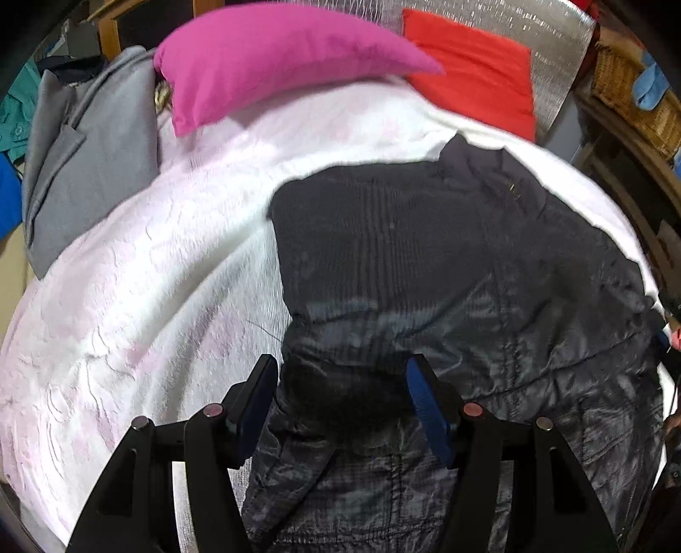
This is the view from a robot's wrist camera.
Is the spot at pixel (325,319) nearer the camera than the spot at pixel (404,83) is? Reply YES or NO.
YES
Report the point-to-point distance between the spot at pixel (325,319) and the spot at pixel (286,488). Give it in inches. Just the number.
3.9
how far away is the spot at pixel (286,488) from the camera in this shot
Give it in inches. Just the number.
4.3
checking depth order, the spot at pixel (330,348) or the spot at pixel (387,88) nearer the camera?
spot at pixel (330,348)
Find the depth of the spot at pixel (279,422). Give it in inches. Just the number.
4.9
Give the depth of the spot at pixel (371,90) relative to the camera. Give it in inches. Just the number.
12.3
